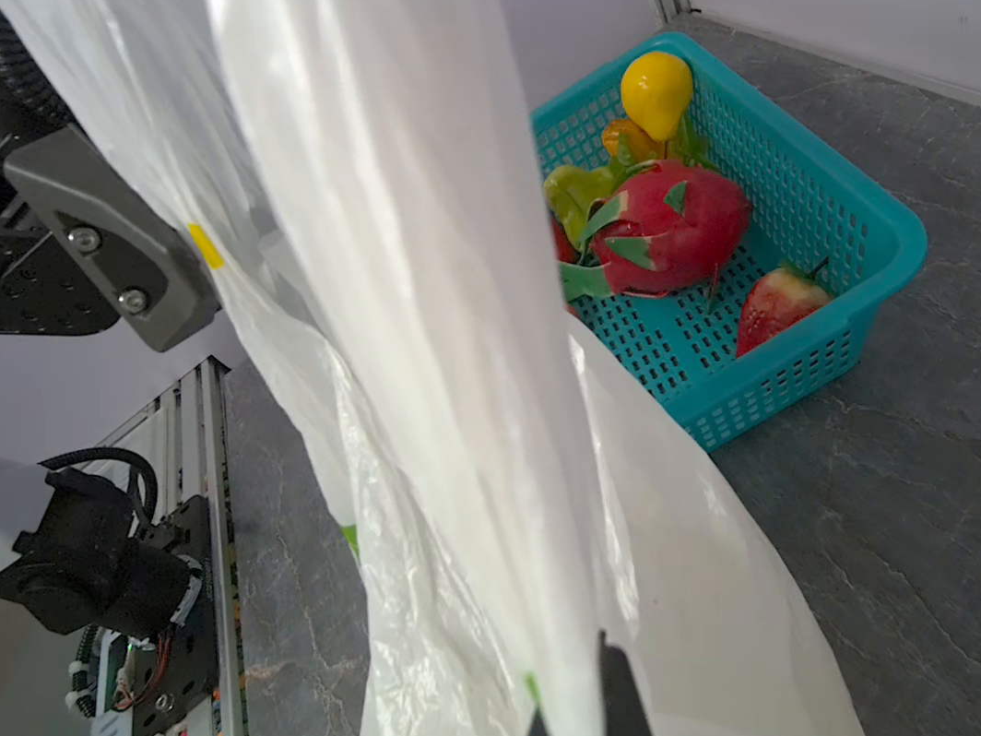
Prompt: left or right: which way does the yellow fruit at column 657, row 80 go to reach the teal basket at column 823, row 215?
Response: Right.

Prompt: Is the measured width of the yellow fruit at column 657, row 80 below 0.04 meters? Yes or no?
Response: No.

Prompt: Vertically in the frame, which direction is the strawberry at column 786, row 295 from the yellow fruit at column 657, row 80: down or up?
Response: Down.

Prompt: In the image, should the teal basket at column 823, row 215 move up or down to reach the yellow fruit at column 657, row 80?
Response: Up.

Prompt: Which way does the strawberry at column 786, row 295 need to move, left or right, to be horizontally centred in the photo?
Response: Left.

